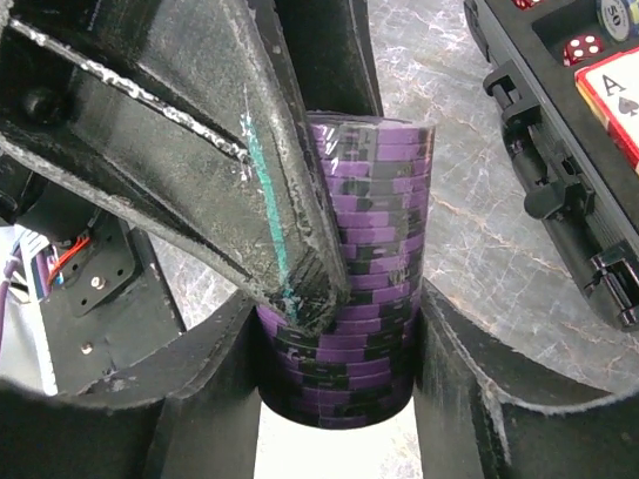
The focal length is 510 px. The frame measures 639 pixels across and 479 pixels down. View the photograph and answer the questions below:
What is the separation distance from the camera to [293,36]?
134 mm

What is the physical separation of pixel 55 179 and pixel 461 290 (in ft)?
0.807

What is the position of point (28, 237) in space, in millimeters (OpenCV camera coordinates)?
(-282, -2, 505)

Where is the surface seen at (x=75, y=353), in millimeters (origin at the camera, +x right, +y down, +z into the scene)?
(-192, 91, 412)

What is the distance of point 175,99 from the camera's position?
3.94 inches

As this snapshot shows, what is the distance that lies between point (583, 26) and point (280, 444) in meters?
0.306

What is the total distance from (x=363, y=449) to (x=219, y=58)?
0.254m

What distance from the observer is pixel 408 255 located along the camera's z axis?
107mm

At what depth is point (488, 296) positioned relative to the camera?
29.4cm

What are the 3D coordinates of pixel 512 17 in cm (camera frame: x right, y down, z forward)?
(11.2, -12.9, 28.4)

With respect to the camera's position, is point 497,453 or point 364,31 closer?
point 497,453

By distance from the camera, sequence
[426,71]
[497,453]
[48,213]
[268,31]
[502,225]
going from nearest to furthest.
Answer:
1. [497,453]
2. [268,31]
3. [502,225]
4. [426,71]
5. [48,213]

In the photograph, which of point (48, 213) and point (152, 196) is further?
point (48, 213)

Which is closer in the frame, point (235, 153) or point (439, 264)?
point (235, 153)

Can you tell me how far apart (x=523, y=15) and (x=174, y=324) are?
1.030 ft

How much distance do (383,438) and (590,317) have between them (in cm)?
13.2

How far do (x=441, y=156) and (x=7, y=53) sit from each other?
28.6cm

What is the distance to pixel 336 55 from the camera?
0.427 feet

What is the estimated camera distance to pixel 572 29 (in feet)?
0.925

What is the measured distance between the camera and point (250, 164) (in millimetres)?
98

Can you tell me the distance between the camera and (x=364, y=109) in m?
0.130

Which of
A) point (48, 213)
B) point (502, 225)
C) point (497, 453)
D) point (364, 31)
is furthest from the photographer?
point (48, 213)

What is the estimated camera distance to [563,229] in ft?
0.845
